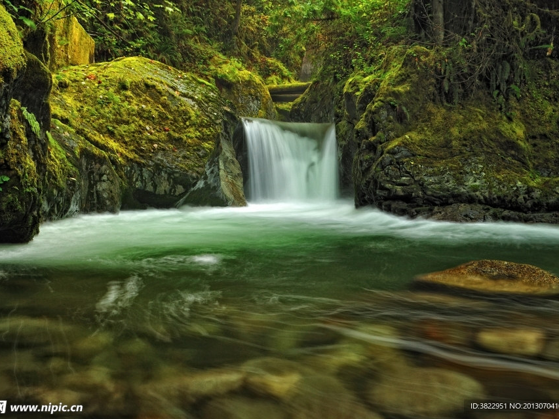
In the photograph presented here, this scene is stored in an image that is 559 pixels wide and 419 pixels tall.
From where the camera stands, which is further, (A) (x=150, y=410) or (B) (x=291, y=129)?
(B) (x=291, y=129)

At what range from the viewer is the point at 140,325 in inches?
113

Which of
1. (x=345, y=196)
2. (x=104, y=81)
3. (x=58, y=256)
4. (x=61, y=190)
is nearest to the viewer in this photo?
(x=58, y=256)

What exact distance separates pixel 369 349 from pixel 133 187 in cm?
752

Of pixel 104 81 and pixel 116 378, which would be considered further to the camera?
pixel 104 81

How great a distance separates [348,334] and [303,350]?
40cm

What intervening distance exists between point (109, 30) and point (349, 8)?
23.8ft

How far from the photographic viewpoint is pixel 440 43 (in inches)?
366

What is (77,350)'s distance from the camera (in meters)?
2.41

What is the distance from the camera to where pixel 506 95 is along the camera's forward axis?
9.34m

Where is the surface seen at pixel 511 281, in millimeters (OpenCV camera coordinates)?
(2118, 655, 3848)

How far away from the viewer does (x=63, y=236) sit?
5889 millimetres

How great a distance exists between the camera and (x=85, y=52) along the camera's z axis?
34.4ft

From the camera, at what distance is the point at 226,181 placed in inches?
428

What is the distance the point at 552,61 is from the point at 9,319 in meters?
11.3

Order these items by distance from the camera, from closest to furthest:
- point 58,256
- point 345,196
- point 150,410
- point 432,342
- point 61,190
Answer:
point 150,410 < point 432,342 < point 58,256 < point 61,190 < point 345,196

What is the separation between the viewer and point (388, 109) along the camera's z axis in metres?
9.29

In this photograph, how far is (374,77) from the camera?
1032 centimetres

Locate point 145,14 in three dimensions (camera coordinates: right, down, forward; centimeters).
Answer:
(-394, -574, 1243)

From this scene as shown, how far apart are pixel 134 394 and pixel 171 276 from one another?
7.20 ft

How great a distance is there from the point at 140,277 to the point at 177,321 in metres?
1.29

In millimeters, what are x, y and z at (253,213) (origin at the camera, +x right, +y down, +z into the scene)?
(-595, 99, 9836)
